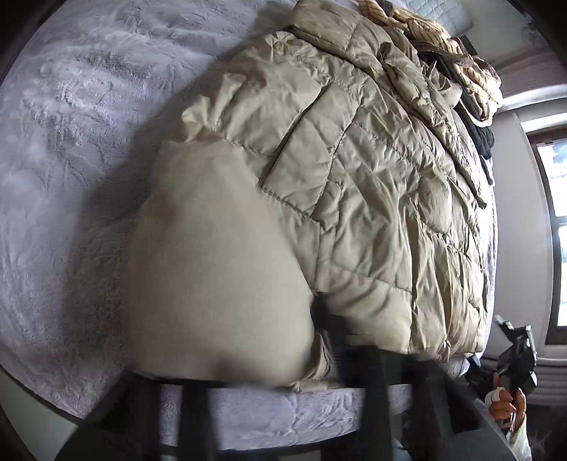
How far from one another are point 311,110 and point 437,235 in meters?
0.182

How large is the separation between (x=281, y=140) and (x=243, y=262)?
0.286 ft

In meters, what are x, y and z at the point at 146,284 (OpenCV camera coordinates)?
(-0.063, 0.020, 0.085)

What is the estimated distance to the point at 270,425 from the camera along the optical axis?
0.104 meters

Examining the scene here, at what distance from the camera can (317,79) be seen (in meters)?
0.162

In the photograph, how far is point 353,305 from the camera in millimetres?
129

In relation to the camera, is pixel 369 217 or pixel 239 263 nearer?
pixel 239 263

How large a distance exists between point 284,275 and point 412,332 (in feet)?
0.423

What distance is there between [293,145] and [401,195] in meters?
0.115

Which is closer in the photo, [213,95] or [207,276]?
[207,276]

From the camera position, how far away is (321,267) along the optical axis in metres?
0.126

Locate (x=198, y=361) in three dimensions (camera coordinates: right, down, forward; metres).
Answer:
(-0.038, 0.052, 0.080)

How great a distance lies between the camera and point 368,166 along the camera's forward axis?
17.0cm

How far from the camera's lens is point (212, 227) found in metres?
0.099

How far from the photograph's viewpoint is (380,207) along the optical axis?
15.8 cm

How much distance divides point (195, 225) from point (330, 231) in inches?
3.12

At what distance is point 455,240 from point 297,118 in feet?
0.851

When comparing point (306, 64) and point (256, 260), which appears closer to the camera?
point (256, 260)

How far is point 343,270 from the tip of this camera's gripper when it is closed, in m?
0.040

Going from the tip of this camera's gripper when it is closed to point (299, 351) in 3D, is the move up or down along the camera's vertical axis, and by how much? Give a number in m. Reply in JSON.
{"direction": "down", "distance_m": 0.022}

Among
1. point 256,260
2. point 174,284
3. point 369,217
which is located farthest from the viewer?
point 369,217

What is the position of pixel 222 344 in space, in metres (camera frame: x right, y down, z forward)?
(-0.027, 0.045, 0.086)

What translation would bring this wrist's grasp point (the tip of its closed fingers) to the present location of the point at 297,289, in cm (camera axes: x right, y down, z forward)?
(0.7, -0.9, -1.4)

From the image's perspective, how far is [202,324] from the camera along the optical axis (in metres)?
0.084

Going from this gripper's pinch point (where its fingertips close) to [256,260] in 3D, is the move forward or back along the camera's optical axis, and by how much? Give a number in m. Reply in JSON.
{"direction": "back", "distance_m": 0.025}

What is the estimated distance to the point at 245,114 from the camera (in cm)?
12.5

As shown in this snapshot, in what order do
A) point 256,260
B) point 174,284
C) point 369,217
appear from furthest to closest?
1. point 369,217
2. point 256,260
3. point 174,284
